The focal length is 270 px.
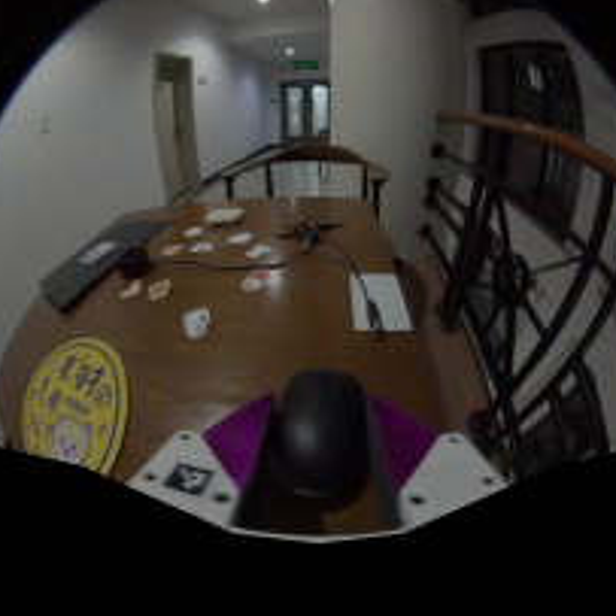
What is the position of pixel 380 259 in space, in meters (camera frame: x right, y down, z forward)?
(0.103, -0.069, 0.365)

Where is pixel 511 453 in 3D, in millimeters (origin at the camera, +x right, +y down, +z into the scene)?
(548, 406, 468)

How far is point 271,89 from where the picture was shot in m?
4.349

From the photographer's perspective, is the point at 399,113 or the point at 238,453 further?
the point at 399,113

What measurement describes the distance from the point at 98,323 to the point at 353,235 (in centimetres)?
41.4

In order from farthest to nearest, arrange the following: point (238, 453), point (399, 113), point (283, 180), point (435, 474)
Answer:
point (283, 180) > point (399, 113) > point (238, 453) > point (435, 474)

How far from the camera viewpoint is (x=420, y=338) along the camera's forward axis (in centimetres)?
100.9

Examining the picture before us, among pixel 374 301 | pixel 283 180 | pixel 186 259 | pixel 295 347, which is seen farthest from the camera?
pixel 283 180

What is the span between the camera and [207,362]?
0.232 metres

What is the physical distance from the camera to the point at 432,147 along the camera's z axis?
104.7 cm

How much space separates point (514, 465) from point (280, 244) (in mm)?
807

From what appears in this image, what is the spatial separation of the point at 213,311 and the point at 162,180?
2.890 metres

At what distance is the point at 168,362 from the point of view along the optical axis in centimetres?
22.9

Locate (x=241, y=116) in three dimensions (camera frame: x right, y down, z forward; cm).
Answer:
(-126.1, -346.0, 378.6)

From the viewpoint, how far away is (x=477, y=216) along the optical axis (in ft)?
2.612

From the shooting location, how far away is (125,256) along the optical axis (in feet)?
1.132

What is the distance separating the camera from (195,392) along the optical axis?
206mm

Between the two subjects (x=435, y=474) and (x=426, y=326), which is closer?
(x=435, y=474)

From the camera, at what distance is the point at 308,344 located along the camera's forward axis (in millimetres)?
248

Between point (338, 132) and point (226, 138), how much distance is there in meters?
3.183

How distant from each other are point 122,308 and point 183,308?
0.101 meters

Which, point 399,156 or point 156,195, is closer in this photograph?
point 399,156

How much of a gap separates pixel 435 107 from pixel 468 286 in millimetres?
906
